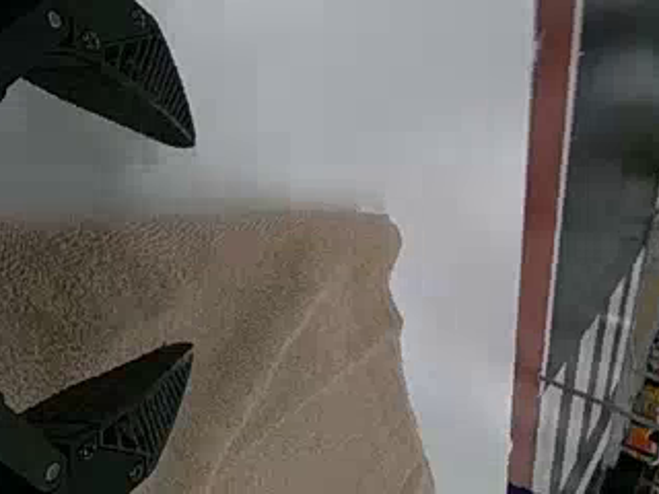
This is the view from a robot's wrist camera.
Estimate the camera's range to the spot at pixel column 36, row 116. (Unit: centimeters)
I'd say 16.1 centimeters.

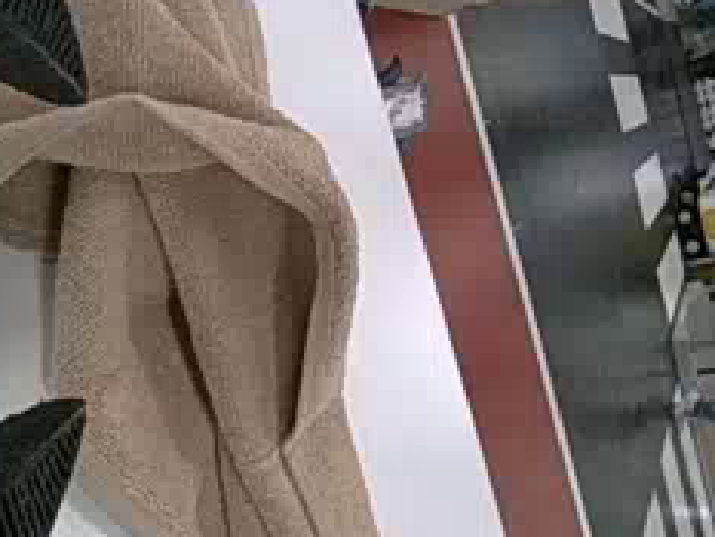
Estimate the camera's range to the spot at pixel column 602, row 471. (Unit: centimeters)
I'd say 363.2 centimeters.

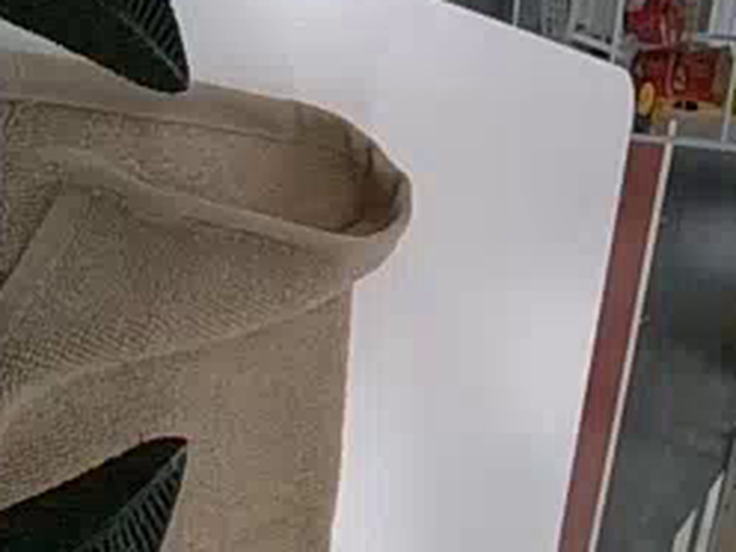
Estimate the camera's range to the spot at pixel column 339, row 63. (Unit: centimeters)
I'd say 29.0 centimeters.

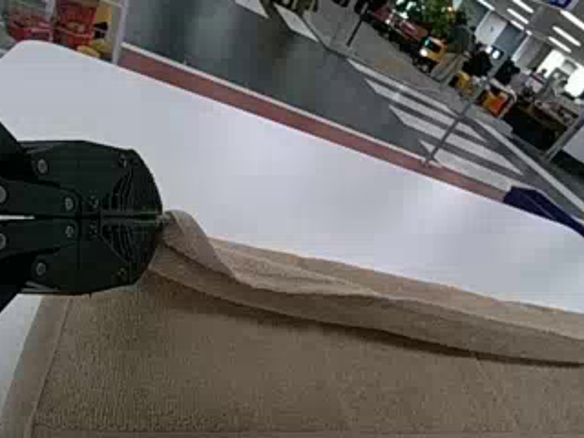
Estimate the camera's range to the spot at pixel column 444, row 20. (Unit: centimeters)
I'd say 748.7 centimeters.

